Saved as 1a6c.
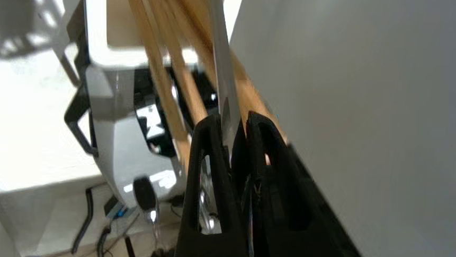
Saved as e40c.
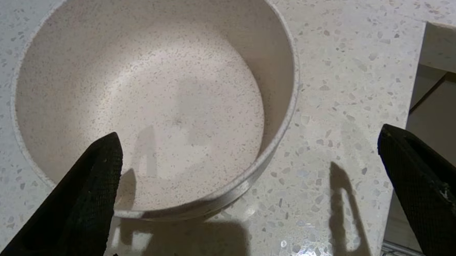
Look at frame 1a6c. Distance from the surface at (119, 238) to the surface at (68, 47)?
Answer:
~100.1 cm
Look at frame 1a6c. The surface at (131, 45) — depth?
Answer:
~21.0 cm
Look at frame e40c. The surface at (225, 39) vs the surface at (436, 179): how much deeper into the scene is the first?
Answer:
~8.6 cm
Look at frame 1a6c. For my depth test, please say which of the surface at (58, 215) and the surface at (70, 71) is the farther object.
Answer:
The surface at (58, 215)
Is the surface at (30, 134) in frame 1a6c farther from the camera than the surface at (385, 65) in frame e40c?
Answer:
Yes
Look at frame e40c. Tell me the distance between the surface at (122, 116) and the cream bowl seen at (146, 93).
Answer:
~1.7 cm
